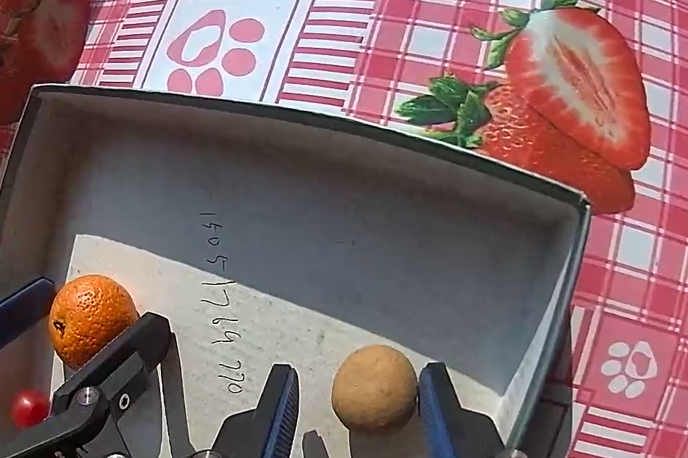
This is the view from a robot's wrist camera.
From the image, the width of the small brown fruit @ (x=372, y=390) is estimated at 1 inch.
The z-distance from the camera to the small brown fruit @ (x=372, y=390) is 4 inches.
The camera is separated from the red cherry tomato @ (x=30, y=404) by 6 inches.
